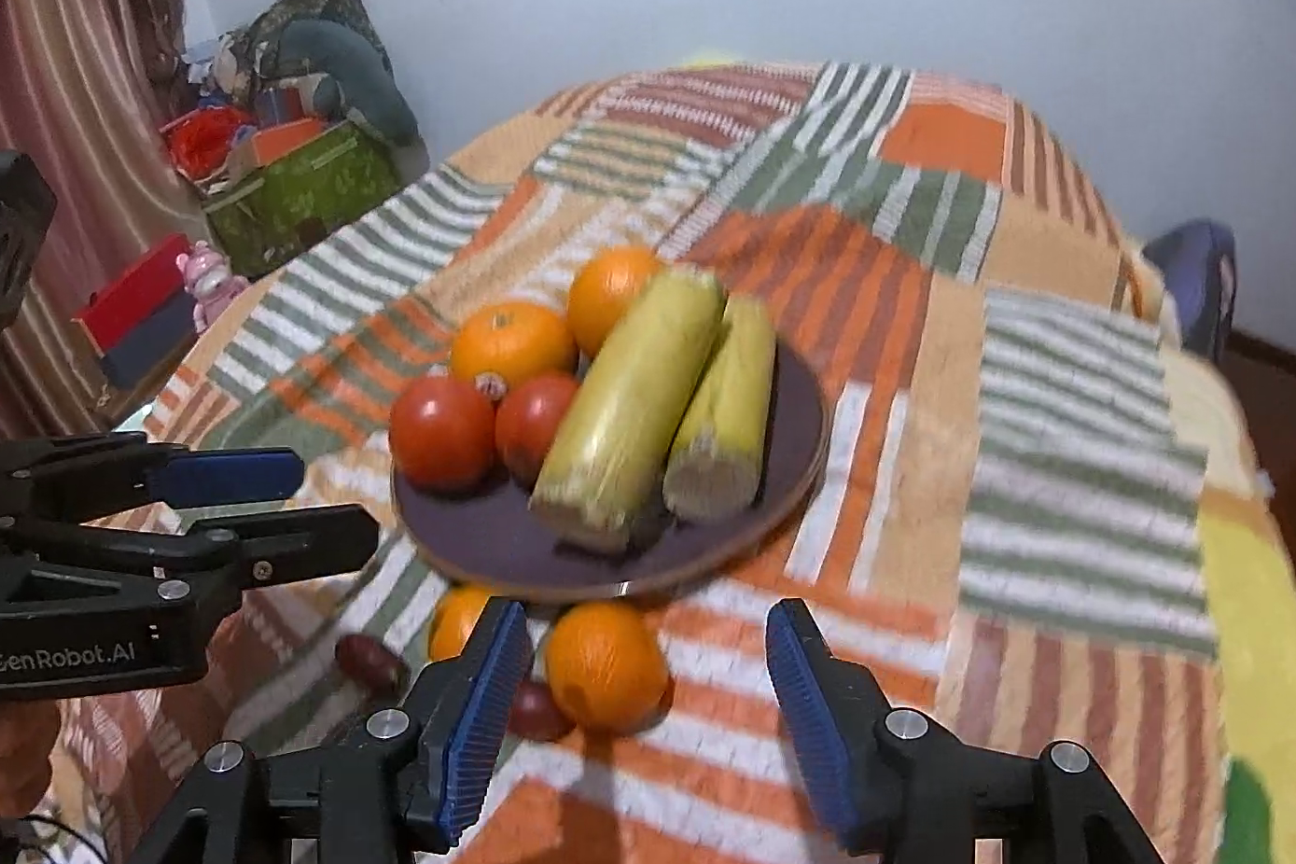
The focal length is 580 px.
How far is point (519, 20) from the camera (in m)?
1.064
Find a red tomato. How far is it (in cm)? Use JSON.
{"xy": [443, 447], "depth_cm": 22.0}
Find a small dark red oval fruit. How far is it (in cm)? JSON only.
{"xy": [536, 717], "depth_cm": 16.1}
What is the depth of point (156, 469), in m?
0.132
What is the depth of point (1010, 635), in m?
0.160
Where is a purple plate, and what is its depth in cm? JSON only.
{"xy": [484, 539], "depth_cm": 21.8}
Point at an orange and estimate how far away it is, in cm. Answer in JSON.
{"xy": [604, 661], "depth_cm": 15.2}
